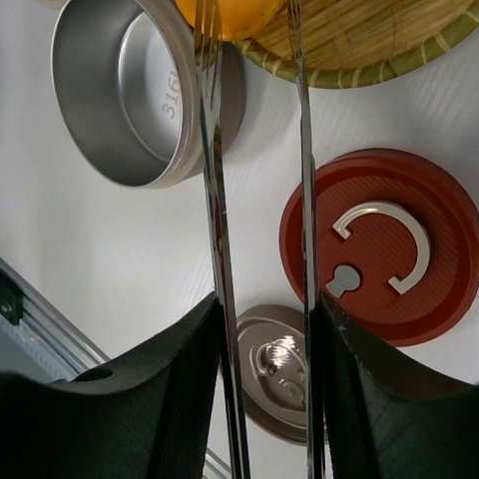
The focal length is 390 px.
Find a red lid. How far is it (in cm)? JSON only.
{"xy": [400, 227], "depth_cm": 20.7}
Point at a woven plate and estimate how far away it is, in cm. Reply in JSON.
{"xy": [360, 42], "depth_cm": 18.2}
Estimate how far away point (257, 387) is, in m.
0.326
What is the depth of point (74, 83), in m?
0.251
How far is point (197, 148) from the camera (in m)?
0.223
